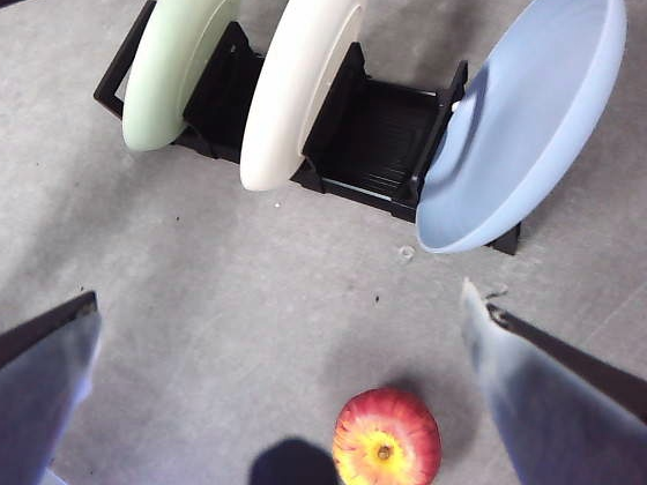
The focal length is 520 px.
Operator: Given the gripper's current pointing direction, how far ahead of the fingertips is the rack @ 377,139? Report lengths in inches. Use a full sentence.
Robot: Moving straight along its axis, the tool tip reaches the level of the rack @ 377,139 after 13.3 inches.
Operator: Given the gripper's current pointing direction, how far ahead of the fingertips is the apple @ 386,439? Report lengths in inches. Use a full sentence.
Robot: Moving straight along its axis, the tool tip reaches the level of the apple @ 386,439 after 5.4 inches.
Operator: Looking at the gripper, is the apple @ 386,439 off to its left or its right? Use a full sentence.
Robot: Relative to the end effector, the apple @ 386,439 falls on the right.
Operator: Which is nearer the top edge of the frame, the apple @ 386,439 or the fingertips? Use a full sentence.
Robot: The fingertips are closer to the top edge than the apple @ 386,439.
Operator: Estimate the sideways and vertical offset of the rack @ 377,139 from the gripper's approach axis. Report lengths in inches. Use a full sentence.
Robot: Aligning the claw with the rack @ 377,139 in the end effector's frame takes 3.2 inches to the right and 1.6 inches down.
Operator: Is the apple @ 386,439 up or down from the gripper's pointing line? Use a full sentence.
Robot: In gripper coordinates, pointing straight at the apple @ 386,439 requires the gripper to move down.
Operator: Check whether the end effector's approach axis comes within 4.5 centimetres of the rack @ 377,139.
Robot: No.
